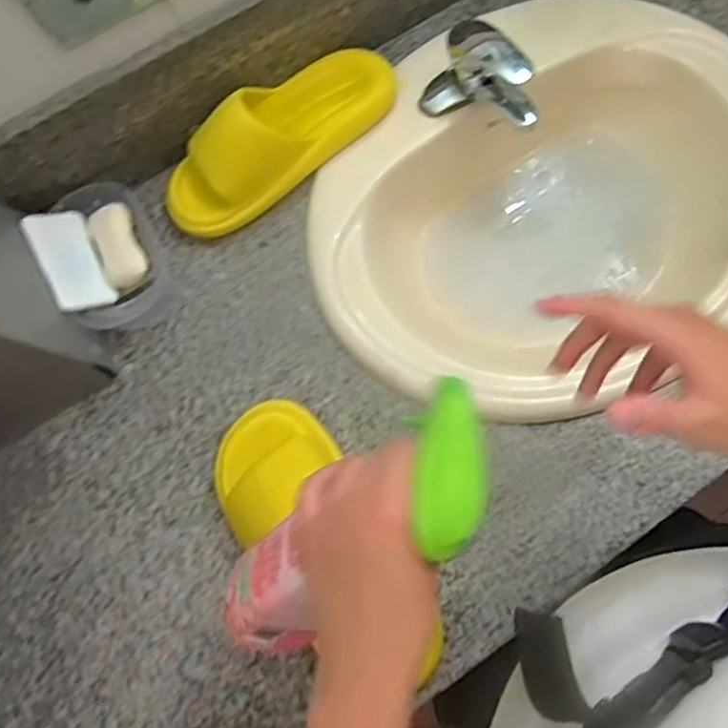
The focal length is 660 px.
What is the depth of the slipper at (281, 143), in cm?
69.1
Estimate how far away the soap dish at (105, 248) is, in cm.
67.2
